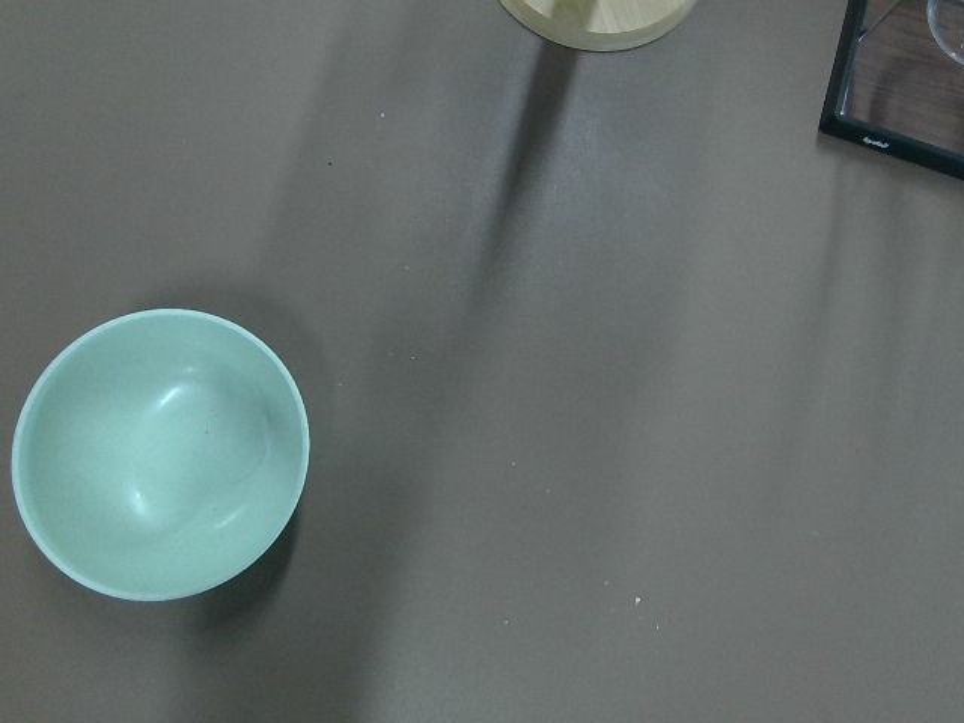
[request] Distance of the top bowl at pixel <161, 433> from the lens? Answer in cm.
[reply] Around 37.4 cm.
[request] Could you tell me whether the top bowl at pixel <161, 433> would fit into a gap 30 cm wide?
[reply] yes
